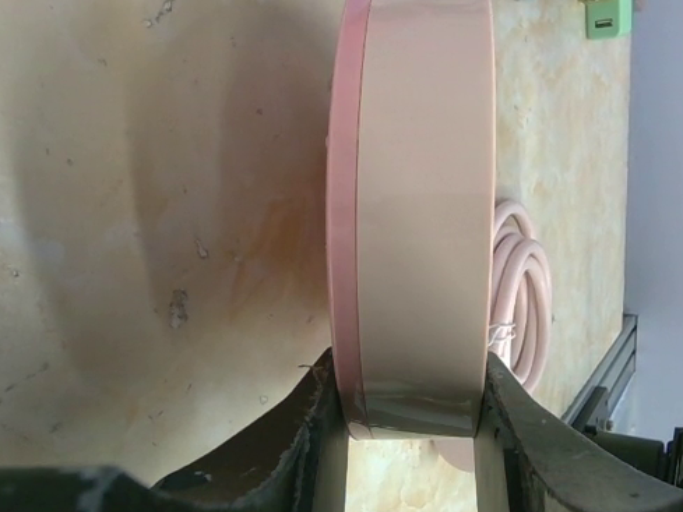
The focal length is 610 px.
[request] Quick one: depth of the spot at pixel (321, 475)?
[reply] 3.7 in
[request] is the spot at pixel (261, 265) nearer to camera compared to the spot at pixel (370, 402)
[reply] nope
[request] Could you check which is nearer to the camera, the spot at pixel (499, 172) or the spot at pixel (92, 42)?
[reply] the spot at pixel (92, 42)
[request] Where along the depth axis is the spot at pixel (70, 74), counting from the camera?
[reply] 4.7 in
[request] how far the spot at pixel (261, 265) from the spot at pixel (70, 74)
[reply] 2.5 in
[request] What's the depth to the spot at pixel (278, 201)?
[reply] 6.6 in
